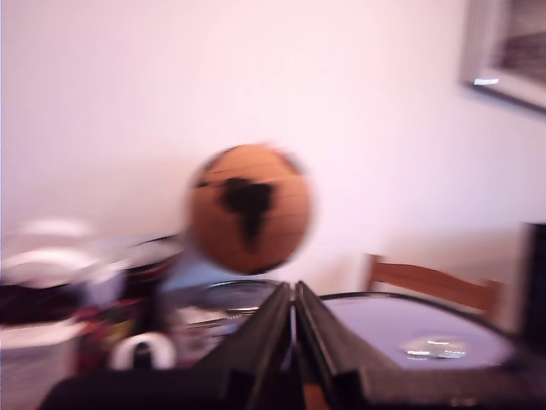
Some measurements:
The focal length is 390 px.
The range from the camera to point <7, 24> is 63.0 cm.
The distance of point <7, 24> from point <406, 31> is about 87.5 cm.
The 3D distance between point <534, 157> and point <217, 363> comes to 147.6 cm.
